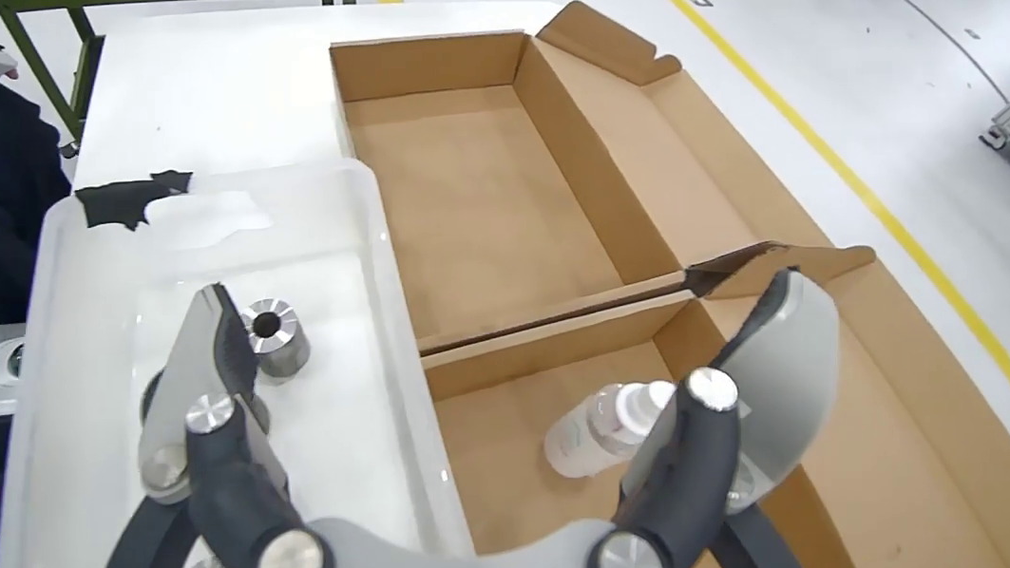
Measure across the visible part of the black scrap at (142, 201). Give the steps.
Physical size: about 6.2 cm
Opposite edges: (84, 213), (186, 193)
Size in pixels = sqrt((186 - 84)^2 + (213 - 193)^2) = 104 px
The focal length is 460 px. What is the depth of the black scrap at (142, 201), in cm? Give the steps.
Depth = focal length * physical size / size in pixels = 460 * 6.2 / 104 = 27.4 cm
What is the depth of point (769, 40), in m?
1.993
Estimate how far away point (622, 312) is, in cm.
31.0
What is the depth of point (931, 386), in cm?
36.6
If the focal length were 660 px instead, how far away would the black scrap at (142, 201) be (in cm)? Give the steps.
Depth = focal length * physical size / size in pixels = 660 * 6.2 / 104 = 39.3 cm
